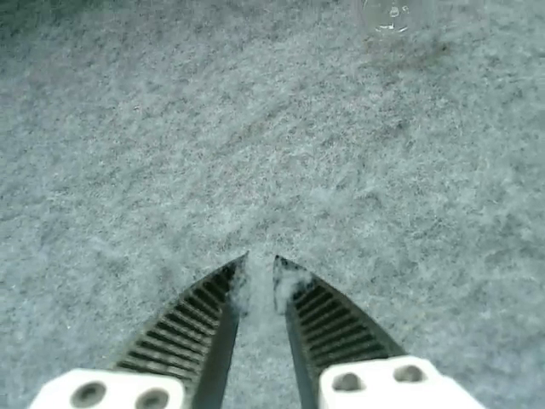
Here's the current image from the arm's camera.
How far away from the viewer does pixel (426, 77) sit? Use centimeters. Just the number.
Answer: 19.7
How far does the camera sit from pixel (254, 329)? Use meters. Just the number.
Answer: 0.164
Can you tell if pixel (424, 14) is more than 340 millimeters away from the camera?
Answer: no
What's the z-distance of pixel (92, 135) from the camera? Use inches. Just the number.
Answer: 8.8
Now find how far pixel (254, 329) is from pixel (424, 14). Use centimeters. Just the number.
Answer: 18.9
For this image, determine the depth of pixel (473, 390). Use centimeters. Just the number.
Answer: 14.1
